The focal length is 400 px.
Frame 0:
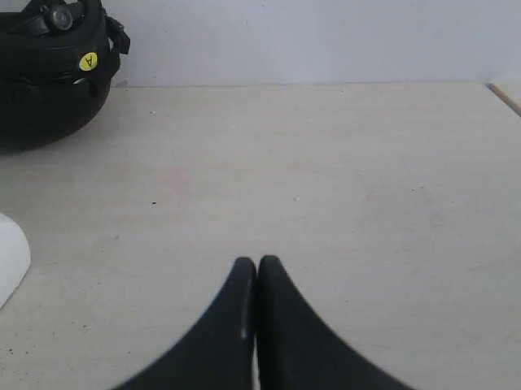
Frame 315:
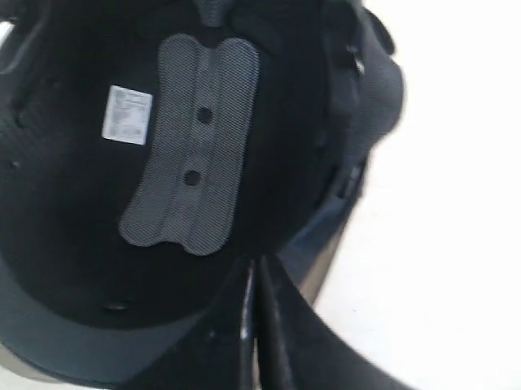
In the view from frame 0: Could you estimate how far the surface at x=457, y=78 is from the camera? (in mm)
roughly 651 millimetres
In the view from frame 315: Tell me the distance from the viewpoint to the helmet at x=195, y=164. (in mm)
roughly 299 millimetres
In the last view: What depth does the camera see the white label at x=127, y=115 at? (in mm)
roughly 304 millimetres
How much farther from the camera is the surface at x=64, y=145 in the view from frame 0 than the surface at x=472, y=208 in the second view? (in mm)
210 millimetres
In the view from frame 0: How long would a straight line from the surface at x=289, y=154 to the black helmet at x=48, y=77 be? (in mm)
roughly 273 millimetres
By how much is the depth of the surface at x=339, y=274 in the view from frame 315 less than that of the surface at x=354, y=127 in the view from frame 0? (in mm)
241 millimetres
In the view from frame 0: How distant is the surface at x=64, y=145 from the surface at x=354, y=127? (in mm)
roughly 373 millimetres
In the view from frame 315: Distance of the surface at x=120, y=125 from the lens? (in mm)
roughly 302 millimetres
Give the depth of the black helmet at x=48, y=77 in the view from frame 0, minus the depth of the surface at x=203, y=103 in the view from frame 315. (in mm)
113 millimetres
